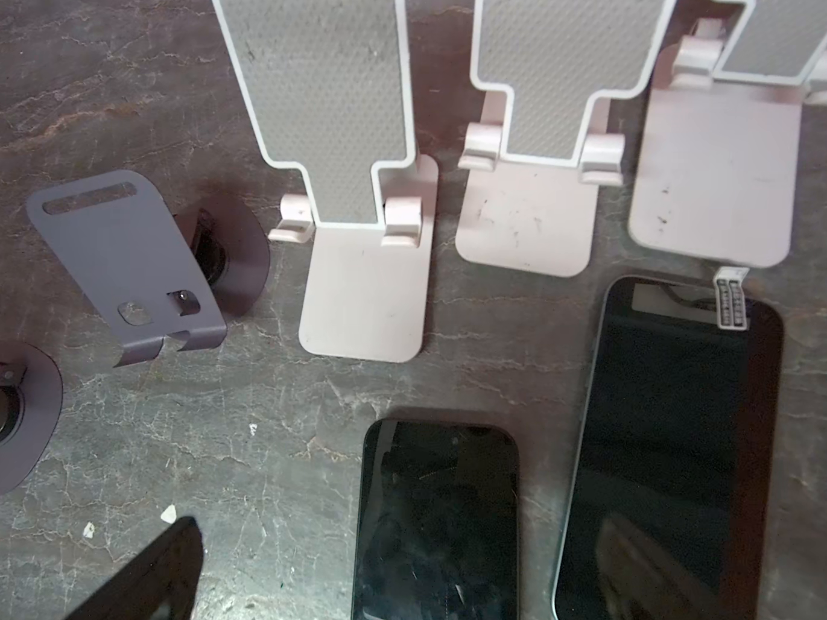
Prompt: Q: how far are the fingertips from the phone stand at (28, 397)? Give it in millimeters.
Response: 269

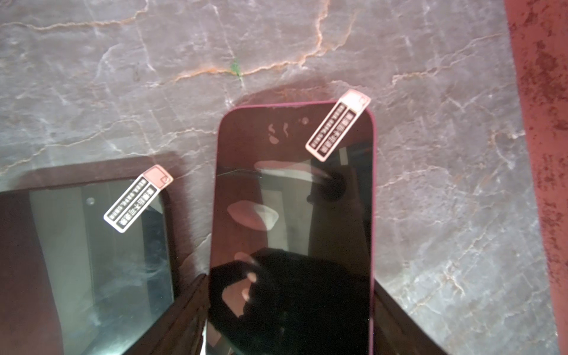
Prompt: Q: how far are the fingertips from the dark phone at (92, 261)? Give it in millimeters.
Response: 81

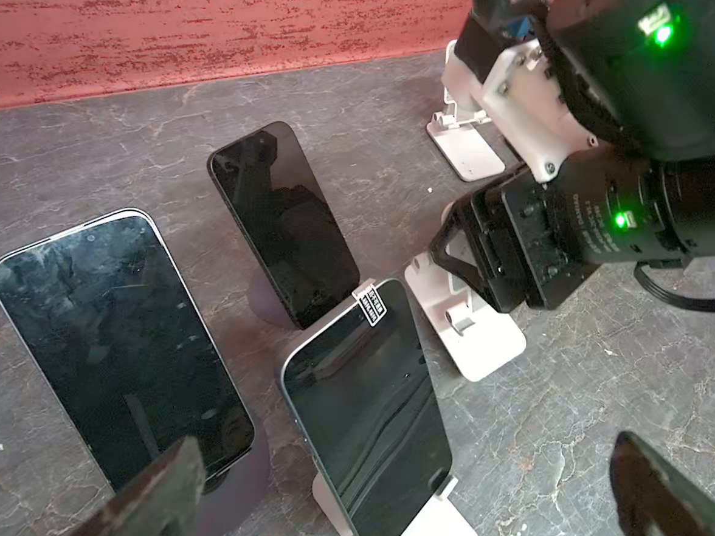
Prompt: Q: how far are the fingertips from the phone at (363, 397)? Give it in millimeters.
Response: 111

